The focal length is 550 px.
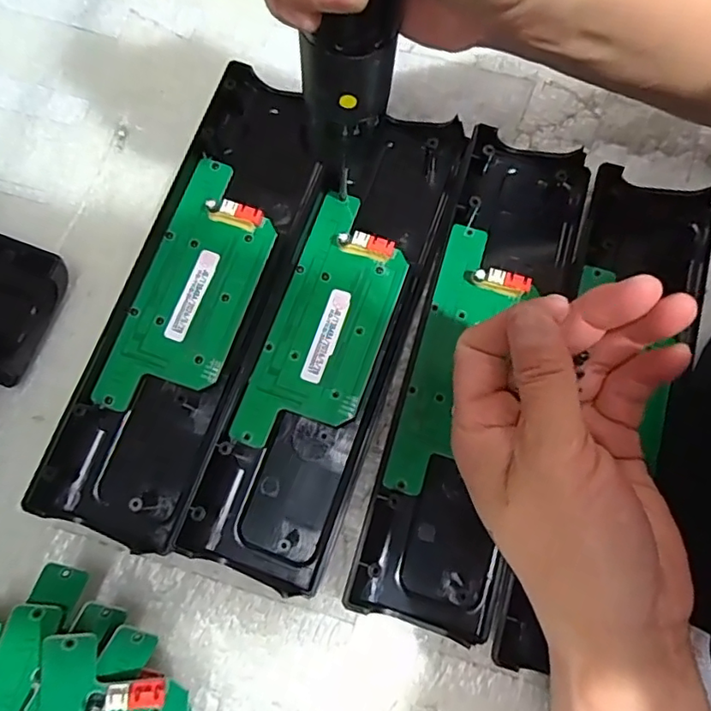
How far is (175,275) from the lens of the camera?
280mm

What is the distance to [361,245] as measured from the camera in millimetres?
280

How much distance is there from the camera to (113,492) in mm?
263

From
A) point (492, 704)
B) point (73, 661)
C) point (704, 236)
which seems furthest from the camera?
point (704, 236)

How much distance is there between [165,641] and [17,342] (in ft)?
0.544

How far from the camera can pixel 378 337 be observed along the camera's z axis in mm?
273

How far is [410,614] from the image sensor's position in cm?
25.1

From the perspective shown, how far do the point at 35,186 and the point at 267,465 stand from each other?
7.94 inches

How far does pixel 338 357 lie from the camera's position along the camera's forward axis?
26.9 centimetres

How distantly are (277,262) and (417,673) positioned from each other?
0.210 meters

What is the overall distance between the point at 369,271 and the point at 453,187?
0.070 metres

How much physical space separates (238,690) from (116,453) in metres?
0.123

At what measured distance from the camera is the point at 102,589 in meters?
0.257

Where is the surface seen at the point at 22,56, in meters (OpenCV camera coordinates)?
(-0.193, -0.173, 0.318)

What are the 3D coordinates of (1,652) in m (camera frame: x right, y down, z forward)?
(-0.142, 0.119, 0.221)

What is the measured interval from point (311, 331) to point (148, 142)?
146mm

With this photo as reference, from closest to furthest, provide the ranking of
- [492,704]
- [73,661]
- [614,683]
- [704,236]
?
[614,683] → [73,661] → [492,704] → [704,236]

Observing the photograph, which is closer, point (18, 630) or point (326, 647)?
point (18, 630)

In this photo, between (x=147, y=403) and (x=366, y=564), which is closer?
(x=366, y=564)

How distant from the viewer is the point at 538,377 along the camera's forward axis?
7.20 inches

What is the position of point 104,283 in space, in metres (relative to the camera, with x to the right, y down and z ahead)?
(-0.130, -0.037, 0.285)

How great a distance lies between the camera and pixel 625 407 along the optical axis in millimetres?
199
